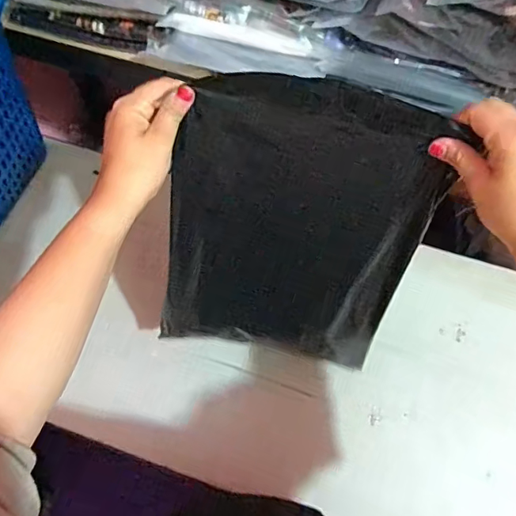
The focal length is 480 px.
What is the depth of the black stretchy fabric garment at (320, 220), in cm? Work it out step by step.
Edges: (176, 136), (455, 181)
Actual size ≈ 30.0 cm
Size in pixels = sqrt((455 - 176)^2 + (181 - 136)^2) = 283 px
Distance from the camera = focal length * actual size / size in pixels = 480 * 30.0 / 283 = 50.9 cm
